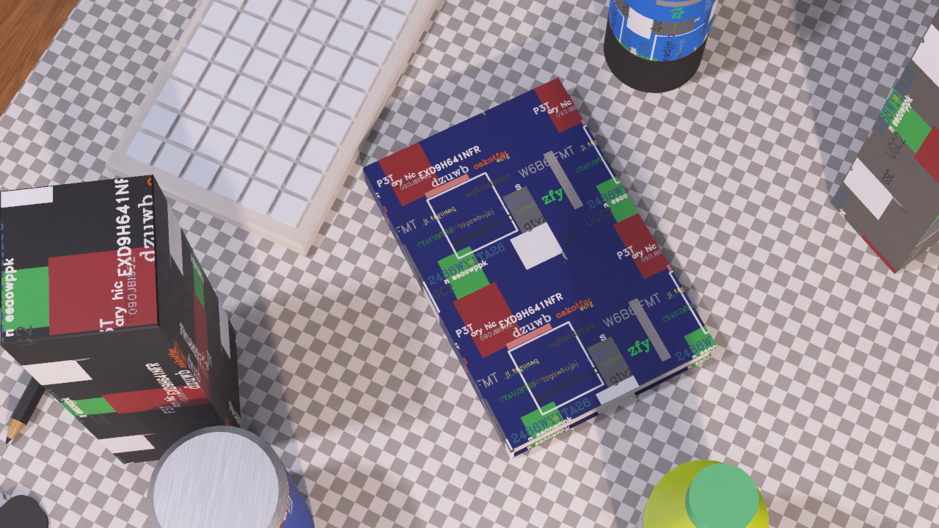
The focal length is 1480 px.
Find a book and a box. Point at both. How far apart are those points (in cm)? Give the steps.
Book: at (537, 266), depth ≈ 83.1 cm
Box: at (115, 313), depth ≈ 61.3 cm
Difference in the image plane ≈ 18.5 cm
Depth difference = 83.1 - 61.3 = 21.8 cm
Distance = √(difference in the image plane² + depth difference²) = √(18.5² + 21.8²) = 28.6 cm
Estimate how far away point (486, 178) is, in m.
0.85
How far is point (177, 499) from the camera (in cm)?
68.6
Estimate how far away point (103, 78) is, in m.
0.90
